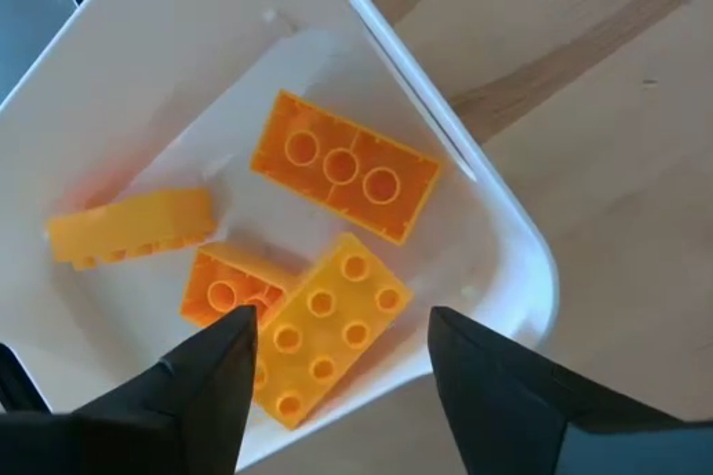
Sliding the long yellow-orange block at pixel (160, 220) straight sideways in the image until it meets the orange block at pixel (326, 157), which direction would it travel: left or right?

right

To push the yellow block at pixel (348, 300) away from the long yellow-orange block at pixel (160, 220), which side of the yellow block at pixel (348, 300) does my hand go on, left or right, from the camera's view?

left

In a Cartesian frame with y pointing up over the image, would subtracting the y of the yellow block at pixel (348, 300) from the y of the long yellow-orange block at pixel (160, 220) give a positive or negative number?

positive

A scanner reads this picture one horizontal line at a time, beginning with the bottom line. Which of the yellow block at pixel (348, 300) or the orange block at pixel (326, 157) does it reach first?

the yellow block

